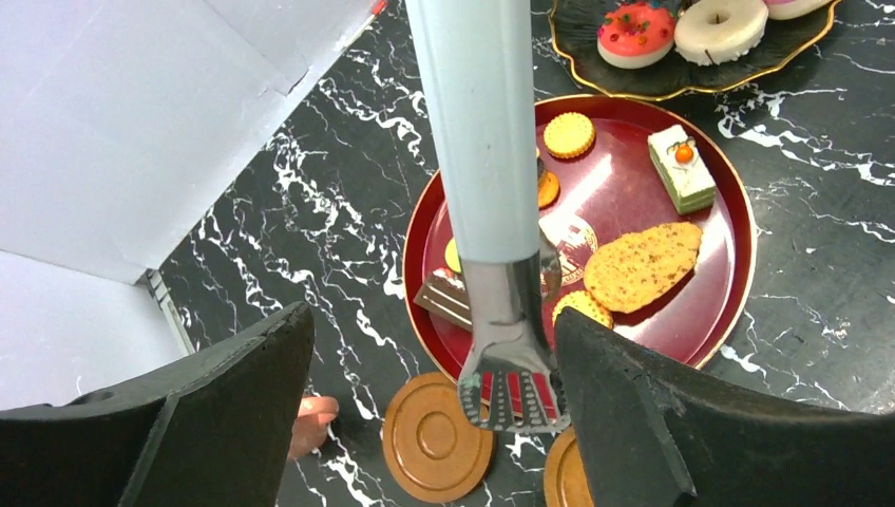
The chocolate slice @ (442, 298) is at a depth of 41.6 cm.
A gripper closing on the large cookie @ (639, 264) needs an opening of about 5.7 cm.
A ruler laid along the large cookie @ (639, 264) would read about 9.8 cm.
